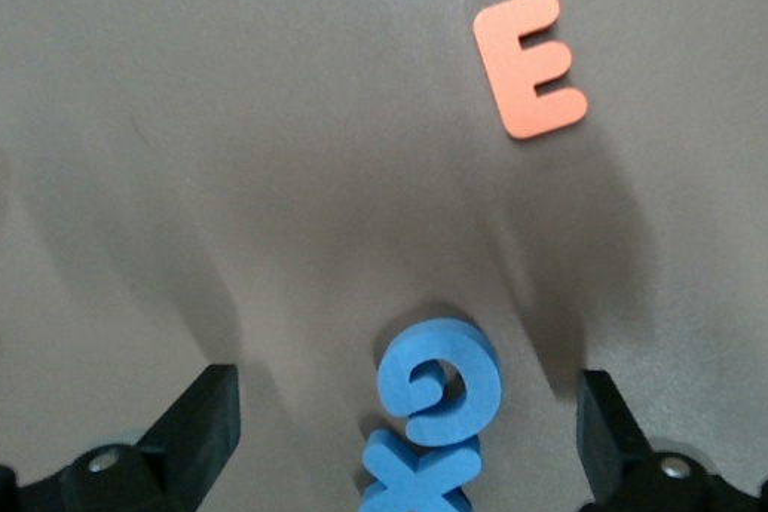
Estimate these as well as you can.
<question>How far away is the orange letter @ (516, 69) from the hand's fingertips?</question>
<answer>That's about 97 mm.</answer>
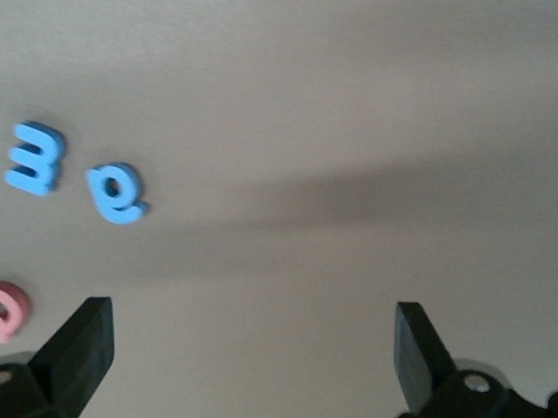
<question>How far away is the blue letter @ (37, 157) from the hand's fingertips?</question>
<answer>That's about 159 mm.</answer>
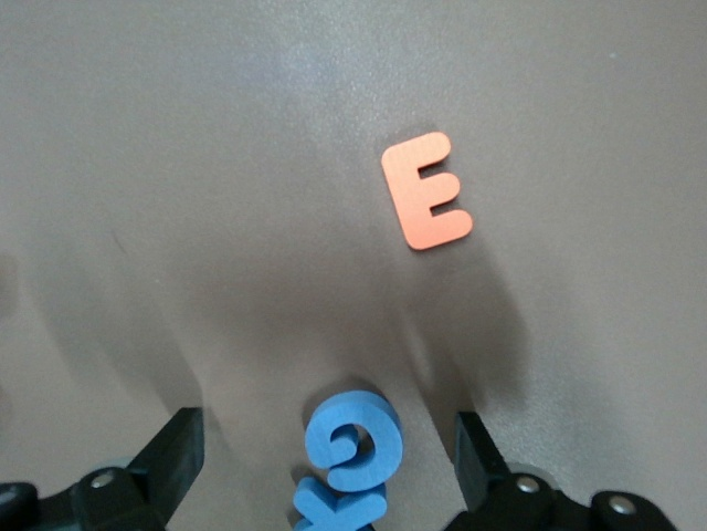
<question>How far away is the orange letter from the hand's fingertips?</question>
<answer>That's about 97 mm.</answer>
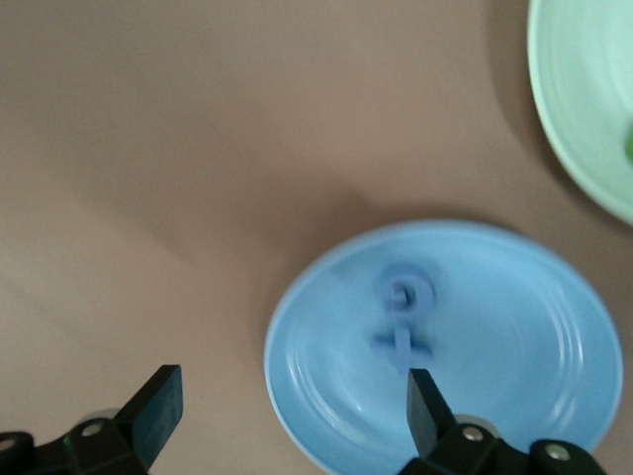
<question>How far away is the mint green plate @ (579, 39) from the hand's fingertips?</question>
<answer>That's about 195 mm.</answer>
